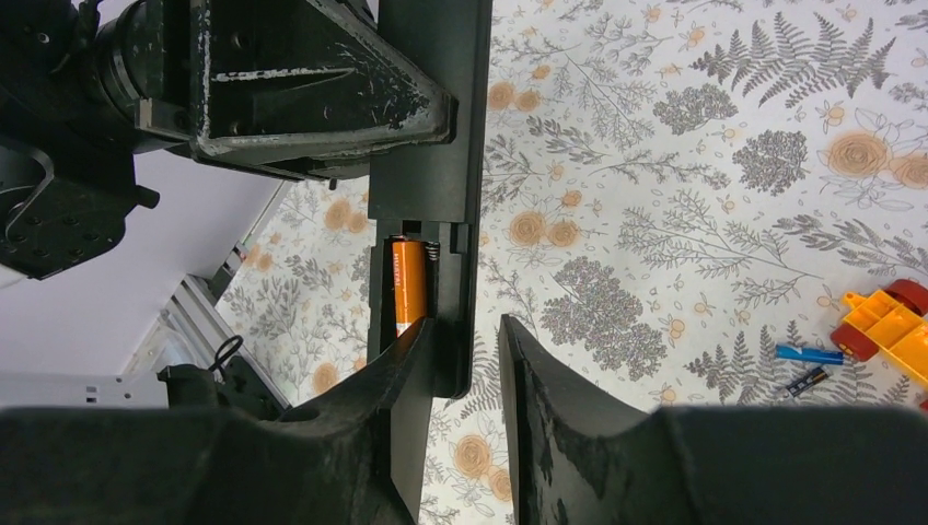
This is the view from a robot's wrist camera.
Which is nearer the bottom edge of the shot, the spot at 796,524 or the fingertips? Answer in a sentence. The spot at 796,524 is closer to the bottom edge than the fingertips.
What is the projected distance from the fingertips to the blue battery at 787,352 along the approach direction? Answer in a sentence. Looking down the gripper's axis, the fingertips are behind the blue battery at 787,352 by 10.1 cm.
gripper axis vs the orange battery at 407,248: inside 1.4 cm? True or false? false
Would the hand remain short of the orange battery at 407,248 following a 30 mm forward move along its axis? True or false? false
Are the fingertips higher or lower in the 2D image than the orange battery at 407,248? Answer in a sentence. The fingertips are lower in the 2D image.
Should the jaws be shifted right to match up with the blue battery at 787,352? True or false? true
